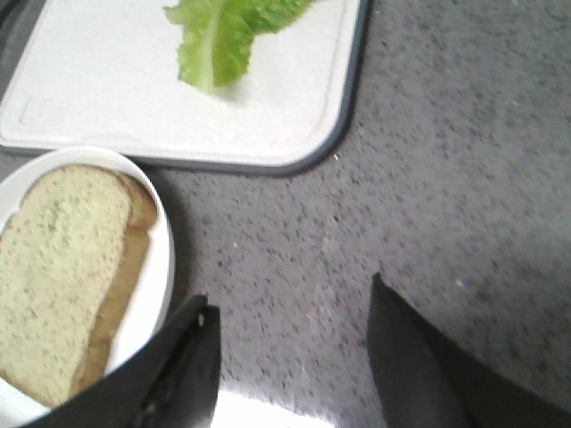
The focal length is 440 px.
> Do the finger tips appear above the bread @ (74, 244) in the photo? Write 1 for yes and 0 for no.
0
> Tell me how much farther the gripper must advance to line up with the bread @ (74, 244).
15.1 centimetres
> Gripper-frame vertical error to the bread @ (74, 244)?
down: 5.0 centimetres
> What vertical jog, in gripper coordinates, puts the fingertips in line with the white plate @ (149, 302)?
down: 7.7 centimetres
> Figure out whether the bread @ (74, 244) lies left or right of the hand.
left
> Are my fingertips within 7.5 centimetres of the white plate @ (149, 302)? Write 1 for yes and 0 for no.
0
